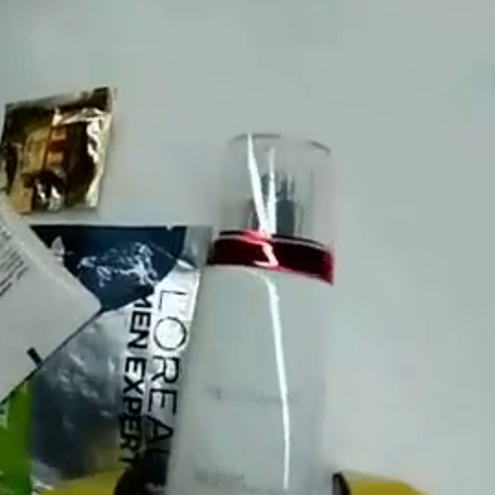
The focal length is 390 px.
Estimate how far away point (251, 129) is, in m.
0.16
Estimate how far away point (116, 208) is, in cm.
15.1
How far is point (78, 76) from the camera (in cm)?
17.6
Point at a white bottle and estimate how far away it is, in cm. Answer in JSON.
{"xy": [245, 457], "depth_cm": 9.4}
